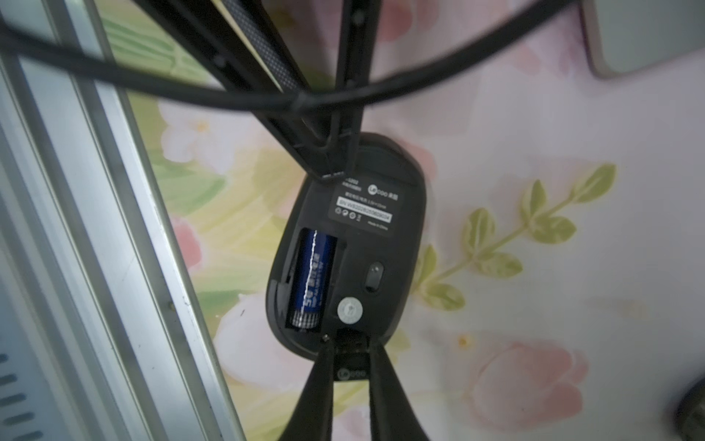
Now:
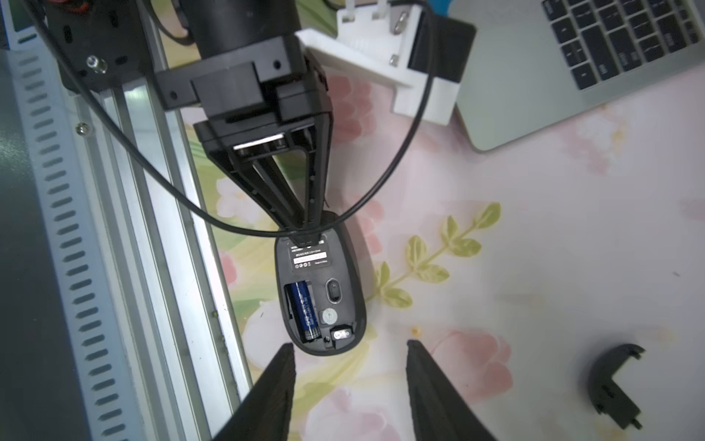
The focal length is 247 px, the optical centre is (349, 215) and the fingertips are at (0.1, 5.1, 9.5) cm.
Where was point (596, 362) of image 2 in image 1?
[691, 389]
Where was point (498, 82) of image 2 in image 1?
out of view
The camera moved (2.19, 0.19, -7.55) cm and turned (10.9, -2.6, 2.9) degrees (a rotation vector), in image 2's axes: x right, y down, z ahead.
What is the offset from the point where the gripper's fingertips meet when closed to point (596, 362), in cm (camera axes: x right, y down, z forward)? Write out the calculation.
Same point in image 1: (691, 389)
Lens distortion: small
With the camera's turn undone = (691, 389) rotated by (-10.9, 2.6, -2.9) degrees = (806, 466)
Disparity in x = 806 - 596 = 210 px
Pixels from centre = 806 - 349 = 457 px
Depth = (focal length * move right - pixels from centre * move ahead) / disparity = (247 * 2.19 - 457 * (-7.55)) / 210 = (540.93 - (-3450.35)) / 210 = 3991.28 / 210 = 19.0 cm
Right of the camera ~ 19.1 cm
Down from the camera ~ 10.6 cm
Offset = (right, down, depth) - fingertips = (19.1, 10.6, 19.0) - (0.1, 5.1, 9.5) = (19.0, 5.5, 9.5) cm
Between the fingers? no
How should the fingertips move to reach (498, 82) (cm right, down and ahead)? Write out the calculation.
Same point in image 1: out of view, so can't triangulate
Depth by eye ~ 19.8 cm
Right of the camera ~ 12.0 cm
Down from the camera ~ -9.9 cm
Offset = (right, down, depth) - fingertips = (12.0, -9.9, 19.8) - (0.1, 5.1, 9.5) = (11.9, -15.0, 10.3) cm
Between the fingers? no
